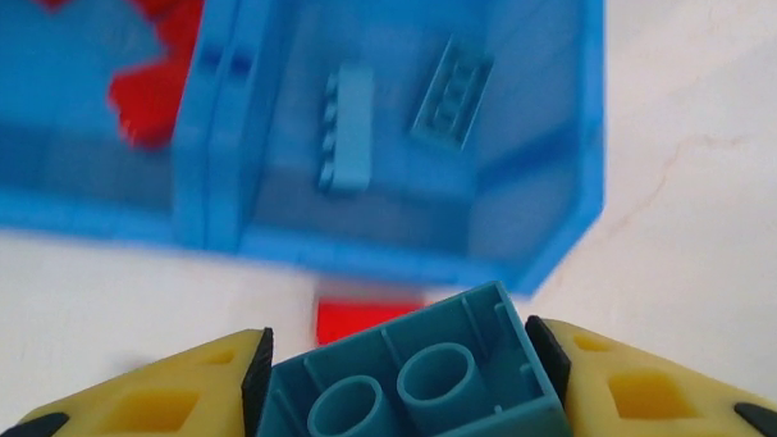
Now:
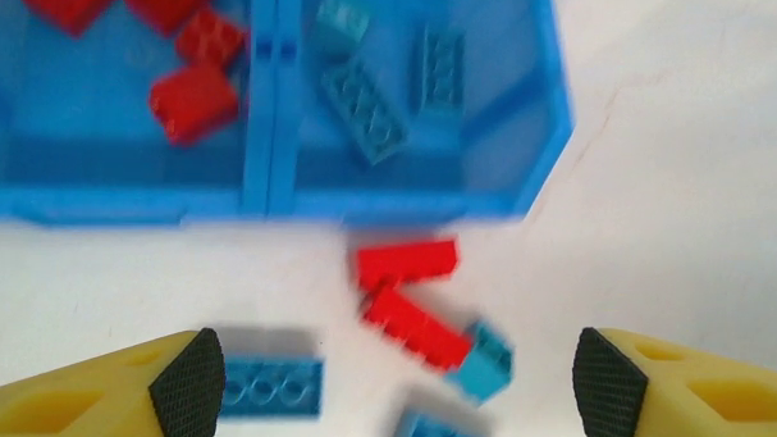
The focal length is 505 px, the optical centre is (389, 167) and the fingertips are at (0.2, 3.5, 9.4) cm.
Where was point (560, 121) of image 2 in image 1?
[586, 194]
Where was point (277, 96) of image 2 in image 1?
[214, 118]
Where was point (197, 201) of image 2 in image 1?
[128, 222]
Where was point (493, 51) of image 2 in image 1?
[524, 88]
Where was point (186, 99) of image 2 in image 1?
[147, 99]
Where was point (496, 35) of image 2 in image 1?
[530, 69]
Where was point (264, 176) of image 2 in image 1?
[198, 208]
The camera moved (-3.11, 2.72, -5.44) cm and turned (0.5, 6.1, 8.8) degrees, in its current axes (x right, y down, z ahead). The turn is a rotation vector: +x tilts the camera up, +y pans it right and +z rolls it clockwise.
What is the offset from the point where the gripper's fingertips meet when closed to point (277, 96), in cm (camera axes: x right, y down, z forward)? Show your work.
In image 1: (214, 118)
Lens distortion: small
Corrected for the turn = (214, 118) rotated by (-0.5, -6.1, -8.8) degrees = (146, 153)
Parallax in x = 146 - 277 = -131 px
Pixels from centre = 146 - 389 = -243 px
Depth = (focal length · move right - pixels from centre · move ahead) / parallax = (505 · (-3.11) - (-243) · (-5.44)) / (-131) = (-1570.55 - 1321.92) / (-131) = -2892.47 / (-131) = 22.1 cm
Right of the camera = (x - centre x) · depth / focal length = (277 - 389) · 22.1 / 505 = -4.9 cm
Down from the camera = (y - centre y) · depth / focal length = (96 - 167) · 22.1 / 505 = -3.1 cm
From the fingertips = (right, down, depth) - fingertips = (-4.9, -3.1, 22.1) - (0.2, 3.5, 9.4) = (-5.1, -6.6, 12.7) cm
Is that point where the fingertips would close? no
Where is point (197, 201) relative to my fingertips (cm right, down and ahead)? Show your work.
In image 1: (128, 222)
Lens distortion: small
Corrected for the turn = (128, 222) rotated by (-0.5, -6.1, -8.8) degrees = (68, 276)
Parallax in x = 68 - 197 = -129 px
Pixels from centre = 68 - 389 = -321 px
Depth = (focal length · move right - pixels from centre · move ahead) / parallax = (505 · (-3.11) - (-321) · (-5.44)) / (-129) = (-1570.55 - 1746.24) / (-129) = -3316.79 / (-129) = 25.7 cm
Right of the camera = (x - centre x) · depth / focal length = (197 - 389) · 25.7 / 505 = -9.8 cm
Down from the camera = (y - centre y) · depth / focal length = (201 - 167) · 25.7 / 505 = 1.7 cm
From the fingertips = (right, down, depth) - fingertips = (-9.8, 1.7, 25.7) - (0.2, 3.5, 9.4) = (-10.0, -1.8, 16.3) cm
Is that point where the fingertips would close? no
